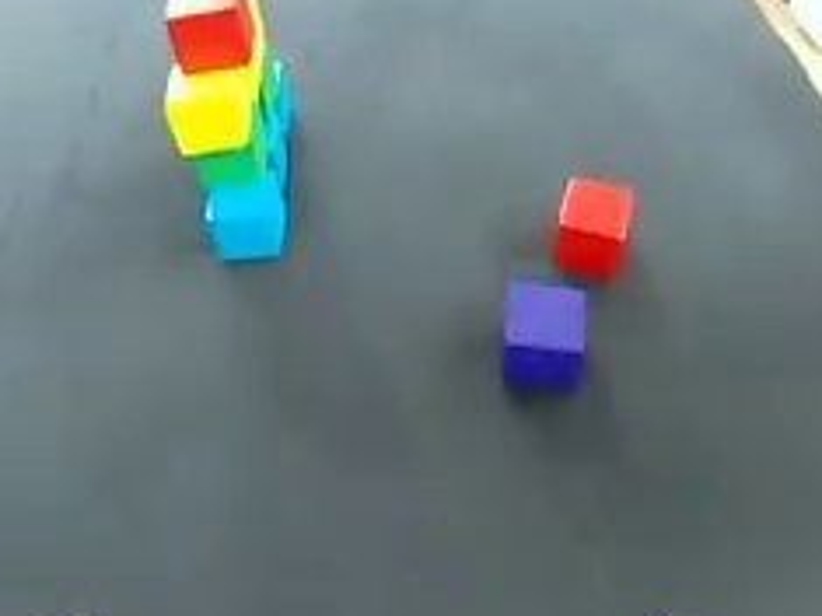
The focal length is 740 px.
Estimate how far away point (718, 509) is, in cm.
26.0
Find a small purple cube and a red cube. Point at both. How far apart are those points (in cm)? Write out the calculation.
Small purple cube: at (540, 306), depth ≈ 28.0 cm
Red cube: at (596, 208), depth ≈ 30.4 cm
Offset across the image ≈ 5.6 cm
Depth offset = 30.4 - 28.0 = 2.4 cm
Distance = √(offset across the image² + depth offset²) = √(5.6² + 2.4²) = 6.1 cm
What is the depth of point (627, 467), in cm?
27.4
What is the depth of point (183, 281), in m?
0.344
